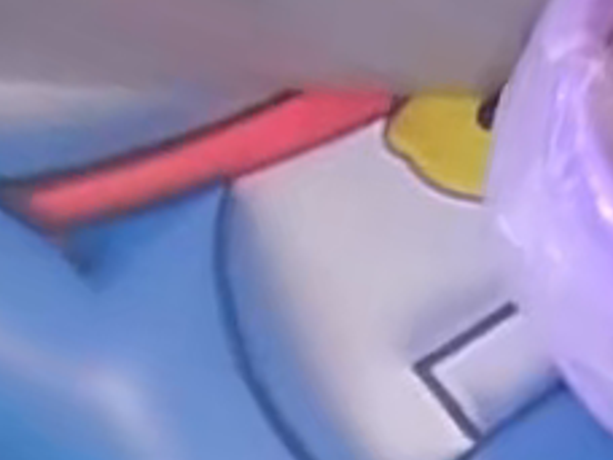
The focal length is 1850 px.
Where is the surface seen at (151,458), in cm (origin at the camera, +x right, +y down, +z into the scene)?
(-3.0, 4.5, 36.2)

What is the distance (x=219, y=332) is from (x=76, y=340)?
2.9 cm

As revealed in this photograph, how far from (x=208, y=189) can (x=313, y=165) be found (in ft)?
0.07

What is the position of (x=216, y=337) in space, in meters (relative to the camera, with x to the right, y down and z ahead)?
(-0.018, 0.022, 0.374)

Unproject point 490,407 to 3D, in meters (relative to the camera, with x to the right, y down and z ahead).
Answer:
(0.036, 0.035, 0.367)

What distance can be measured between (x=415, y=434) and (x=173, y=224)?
2.65 inches

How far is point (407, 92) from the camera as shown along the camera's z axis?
39.9 cm

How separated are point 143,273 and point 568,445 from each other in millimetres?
92

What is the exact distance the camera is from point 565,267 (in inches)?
12.02

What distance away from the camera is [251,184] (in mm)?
390

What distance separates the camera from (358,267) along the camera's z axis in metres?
0.38

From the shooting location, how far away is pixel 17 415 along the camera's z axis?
363mm

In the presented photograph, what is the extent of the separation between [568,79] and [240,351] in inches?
4.28

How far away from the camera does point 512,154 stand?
1.018ft

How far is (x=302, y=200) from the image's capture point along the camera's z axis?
1.274 feet

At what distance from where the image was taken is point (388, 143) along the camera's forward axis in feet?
1.29

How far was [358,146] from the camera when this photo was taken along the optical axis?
39.4 cm

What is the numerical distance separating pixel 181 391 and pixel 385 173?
64mm
